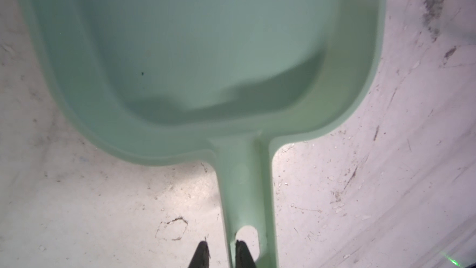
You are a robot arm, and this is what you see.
[INFO] fingertip plane to the dustpan near 208,59: 0.05 metres.
[INFO] jaw alignment to the dustpan near 208,59: 0.01 metres left; 0.08 metres up.
